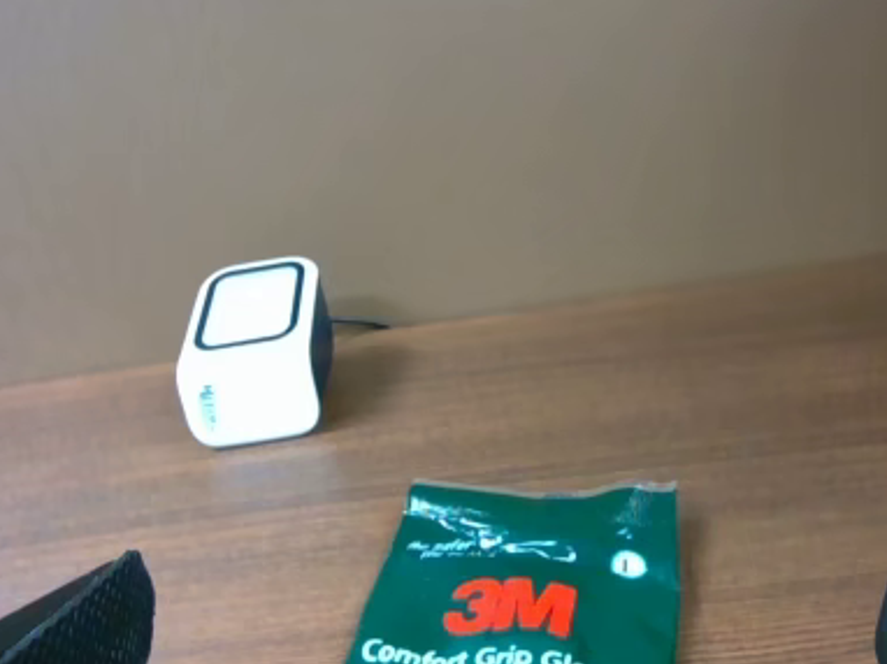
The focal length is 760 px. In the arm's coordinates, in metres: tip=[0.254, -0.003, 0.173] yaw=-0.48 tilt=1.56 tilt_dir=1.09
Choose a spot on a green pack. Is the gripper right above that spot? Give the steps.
Green pack: at (514, 648)
Spot straight below the gripper: below the picture
Gap right in the picture ≈ -0.025 m
Gap up in the picture ≈ 0.141 m
Picture right, in the arm's axes = (cos(yaw), sin(yaw)) = (cos(-0.48), sin(-0.48)) = (0.887, -0.462)
Picture up, in the arm's axes = (-sin(yaw), cos(yaw)) = (0.462, 0.887)
Move = gap right × picture right + gap up × picture up = -0.025 × (0.887, -0.462) + 0.141 × (0.462, 0.887) = (0.043, 0.137) m
New position = tip + move = (0.254, -0.003) + (0.043, 0.137) = (0.297, 0.134) m
Distance to move = √(0.043² + 0.137²) = 0.144 m
Lined up (within 0.02 m)? 0.144 ≥ 0.02, so no
